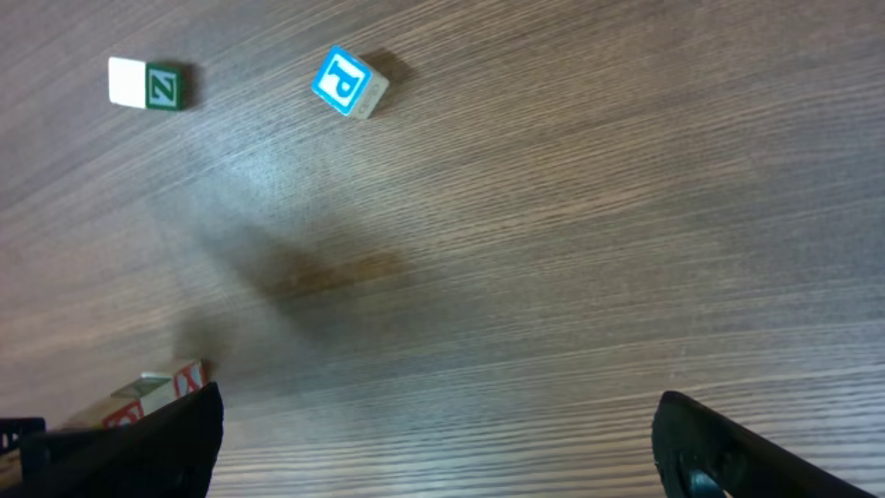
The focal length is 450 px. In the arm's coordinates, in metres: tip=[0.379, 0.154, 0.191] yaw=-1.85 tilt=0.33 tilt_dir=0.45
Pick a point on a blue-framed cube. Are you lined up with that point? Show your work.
Blue-framed cube: pixel (351, 85)
Spot straight below the gripper: (511, 247)
Error right in the picture ~ -0.092 m
Error up in the picture ~ 0.097 m
Picture right, in the arm's axes = (cos(yaw), sin(yaw)) = (cos(-1.85), sin(-1.85)) = (-0.276, -0.961)
Picture up, in the arm's axes = (-sin(yaw), cos(yaw)) = (0.961, -0.276)
Move = error right * picture right + error up * picture up = -0.092 * (-0.276, -0.961) + 0.097 * (0.961, -0.276) = (0.119, 0.062) m
Goal = tip + move = (0.379, 0.154) + (0.119, 0.062) = (0.498, 0.216) m
Distance to move = sqrt(0.119**2 + 0.062**2) = 0.134 m
Lined up (within 0.02 m)? 0.134 >= 0.02, so no
